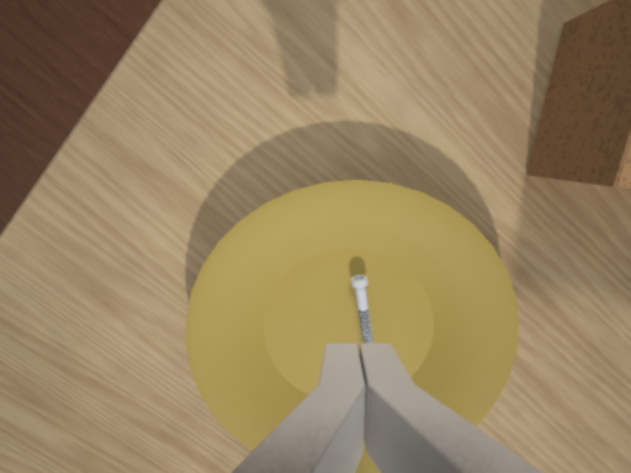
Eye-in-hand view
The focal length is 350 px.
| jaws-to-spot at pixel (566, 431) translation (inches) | 4.9 to the right / 3.3 down / 3.0 forward |
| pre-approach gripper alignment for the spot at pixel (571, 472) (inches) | 5.2 to the right / 4.4 down |
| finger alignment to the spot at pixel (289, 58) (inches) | 0.9 to the left / 4.0 up |
